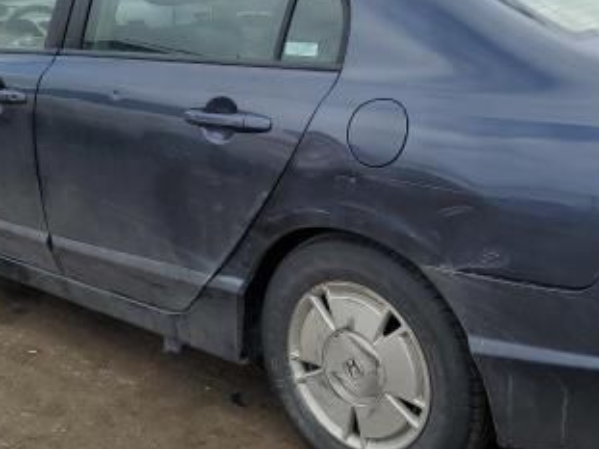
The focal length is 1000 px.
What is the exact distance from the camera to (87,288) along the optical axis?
3467 mm

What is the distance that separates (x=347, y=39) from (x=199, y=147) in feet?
1.80

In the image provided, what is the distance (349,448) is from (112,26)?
1515mm

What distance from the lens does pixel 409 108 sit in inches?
95.6

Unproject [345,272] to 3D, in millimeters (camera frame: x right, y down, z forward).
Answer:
(122, 126, 2625)

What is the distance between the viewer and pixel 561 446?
7.86 feet

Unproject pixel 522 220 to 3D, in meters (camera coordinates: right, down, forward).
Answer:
(0.50, -0.01, 2.22)

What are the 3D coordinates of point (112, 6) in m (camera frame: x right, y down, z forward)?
(-0.60, -0.70, 3.24)

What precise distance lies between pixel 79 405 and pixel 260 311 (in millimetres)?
830

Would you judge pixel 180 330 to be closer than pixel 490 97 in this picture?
No

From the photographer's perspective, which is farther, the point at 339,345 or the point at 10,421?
the point at 10,421

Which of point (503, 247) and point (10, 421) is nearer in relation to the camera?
point (503, 247)

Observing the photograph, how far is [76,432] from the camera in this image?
128 inches

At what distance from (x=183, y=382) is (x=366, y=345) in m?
1.08

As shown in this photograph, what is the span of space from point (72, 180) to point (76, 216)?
5.0 inches

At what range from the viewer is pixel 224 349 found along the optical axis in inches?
120

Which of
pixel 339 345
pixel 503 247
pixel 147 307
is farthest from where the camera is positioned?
pixel 147 307

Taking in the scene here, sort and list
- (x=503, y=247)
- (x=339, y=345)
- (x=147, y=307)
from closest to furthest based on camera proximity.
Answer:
(x=503, y=247) < (x=339, y=345) < (x=147, y=307)

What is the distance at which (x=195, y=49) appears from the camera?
117 inches

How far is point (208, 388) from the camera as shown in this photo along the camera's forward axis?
3490 millimetres

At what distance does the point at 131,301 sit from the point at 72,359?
57 centimetres

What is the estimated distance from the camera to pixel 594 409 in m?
2.29

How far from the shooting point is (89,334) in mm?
3930
